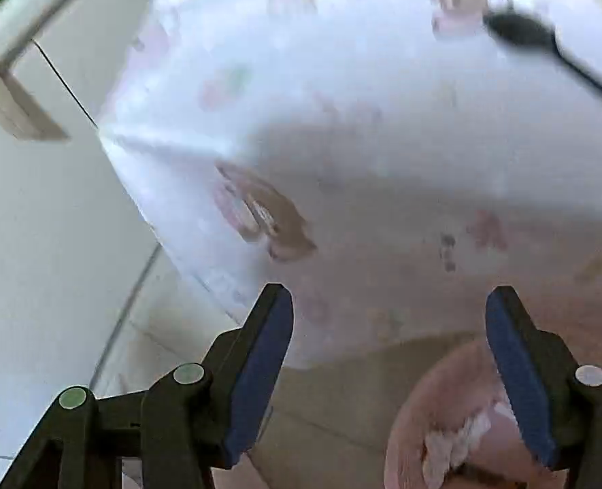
How far from the tablecloth @ [456, 153] is the point at [483, 19], in centimetres? No need to be exact.
Answer:
9
For this image, determine the depth of the tablecloth @ [456, 153]. I need it in centimetres. No need to be exact.
Answer:
14
Range to the point at [483, 19], in centimetres? No need to be exact.
Answer:
17
In this photo, does the point at [76, 337] lie less than 91 cm from the point the shot was taken from? (Y/N)
Answer:
Y
What's the camera depth reading for the point at [206, 130], in centimetres? No need to be exact.
Answer:
17
what depth is the point at [324, 394] at
I need it in centimetres. No need to be exact.
Answer:
52
